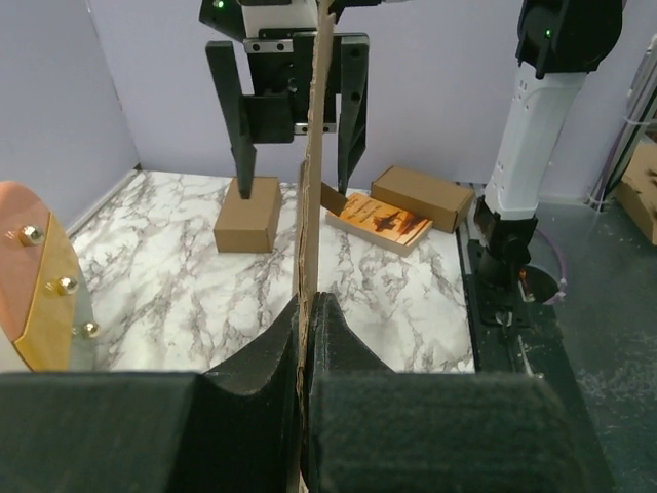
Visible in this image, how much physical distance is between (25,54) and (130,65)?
21.0 centimetres

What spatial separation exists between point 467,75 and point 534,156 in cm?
33.7

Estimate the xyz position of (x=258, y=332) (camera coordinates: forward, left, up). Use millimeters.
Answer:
(580, 107, -116)

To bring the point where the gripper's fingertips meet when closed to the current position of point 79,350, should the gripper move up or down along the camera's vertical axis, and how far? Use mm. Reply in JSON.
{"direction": "down", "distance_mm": 99}

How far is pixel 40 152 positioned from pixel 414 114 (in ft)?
2.27

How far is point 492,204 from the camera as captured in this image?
563 millimetres

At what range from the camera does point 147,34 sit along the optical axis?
0.79 m

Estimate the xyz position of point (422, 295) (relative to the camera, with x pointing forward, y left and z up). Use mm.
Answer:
(640, -143, -69)

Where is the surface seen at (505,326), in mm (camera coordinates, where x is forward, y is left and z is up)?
(587, -254, -109)

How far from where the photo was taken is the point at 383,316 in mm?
606

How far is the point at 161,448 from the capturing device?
3.0cm

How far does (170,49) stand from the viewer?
799 millimetres

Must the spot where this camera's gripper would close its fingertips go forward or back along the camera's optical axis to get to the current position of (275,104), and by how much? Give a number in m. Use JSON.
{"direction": "forward", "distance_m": 0.206}

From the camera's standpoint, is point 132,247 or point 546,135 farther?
point 132,247

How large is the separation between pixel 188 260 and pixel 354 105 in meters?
0.48

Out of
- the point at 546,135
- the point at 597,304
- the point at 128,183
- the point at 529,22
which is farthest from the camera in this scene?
the point at 128,183

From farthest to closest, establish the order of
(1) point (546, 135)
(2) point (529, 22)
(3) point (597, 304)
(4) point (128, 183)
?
(4) point (128, 183) > (3) point (597, 304) > (1) point (546, 135) > (2) point (529, 22)

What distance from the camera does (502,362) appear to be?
0.55 m

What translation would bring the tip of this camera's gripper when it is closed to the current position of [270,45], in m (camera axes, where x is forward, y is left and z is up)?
(0.181, 0.044, 0.189)

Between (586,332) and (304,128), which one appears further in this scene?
(586,332)

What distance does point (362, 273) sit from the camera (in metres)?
0.68

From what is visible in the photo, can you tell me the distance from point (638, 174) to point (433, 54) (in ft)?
1.87

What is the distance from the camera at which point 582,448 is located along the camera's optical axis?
45.5 cm

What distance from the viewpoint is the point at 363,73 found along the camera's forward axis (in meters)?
0.31

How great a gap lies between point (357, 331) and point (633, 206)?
61.8cm

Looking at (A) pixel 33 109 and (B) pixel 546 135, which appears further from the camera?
(A) pixel 33 109

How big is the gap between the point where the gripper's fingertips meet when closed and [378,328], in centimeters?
45.5
